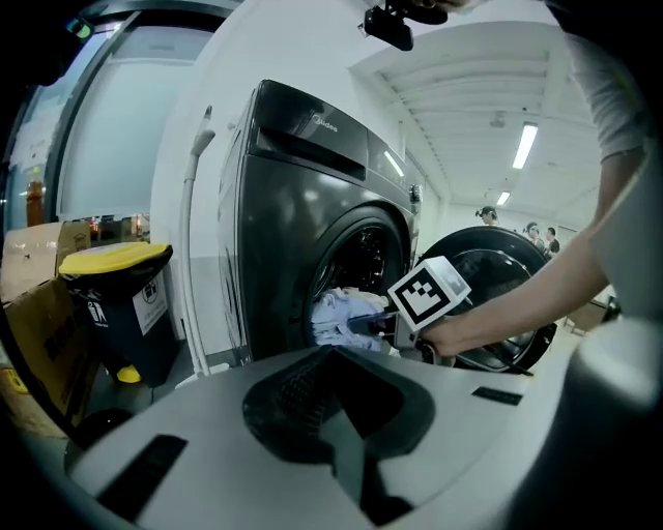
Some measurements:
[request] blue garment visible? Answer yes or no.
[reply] yes
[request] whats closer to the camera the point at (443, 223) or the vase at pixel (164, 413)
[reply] I can't find the vase in this picture.
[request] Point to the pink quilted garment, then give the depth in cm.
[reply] I can't see the pink quilted garment here.
